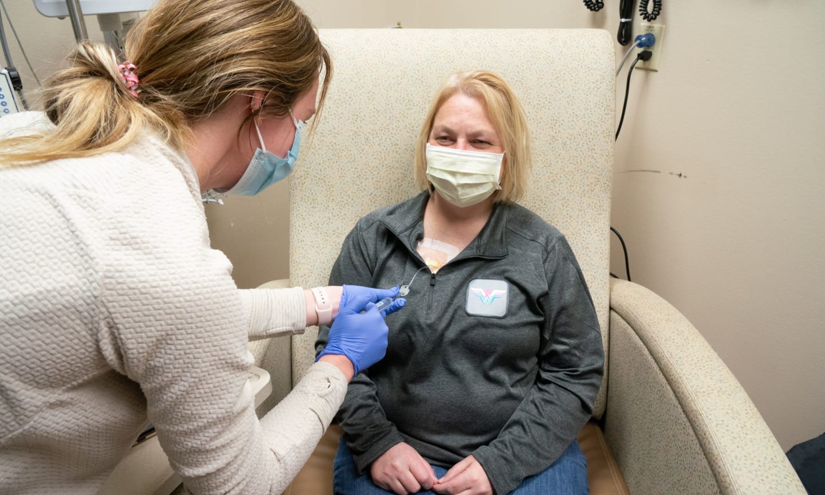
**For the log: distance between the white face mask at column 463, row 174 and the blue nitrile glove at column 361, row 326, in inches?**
14.0 inches

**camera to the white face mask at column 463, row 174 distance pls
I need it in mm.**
1427 millimetres

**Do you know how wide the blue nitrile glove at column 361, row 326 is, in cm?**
9.6 centimetres

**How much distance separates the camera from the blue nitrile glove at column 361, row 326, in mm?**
1318 millimetres

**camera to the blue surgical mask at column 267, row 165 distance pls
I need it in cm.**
124.0 centimetres

